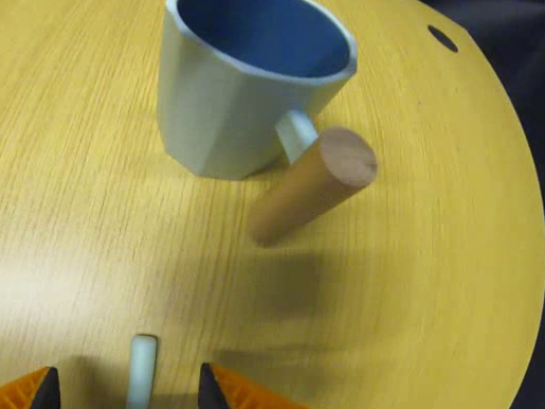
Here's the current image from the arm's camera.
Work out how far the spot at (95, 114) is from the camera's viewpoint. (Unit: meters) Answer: 0.181 m
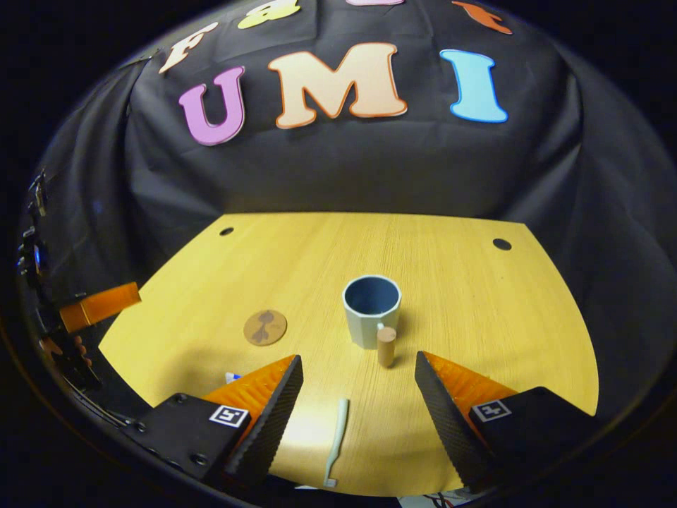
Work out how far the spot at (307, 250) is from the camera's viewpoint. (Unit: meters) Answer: 0.569 m
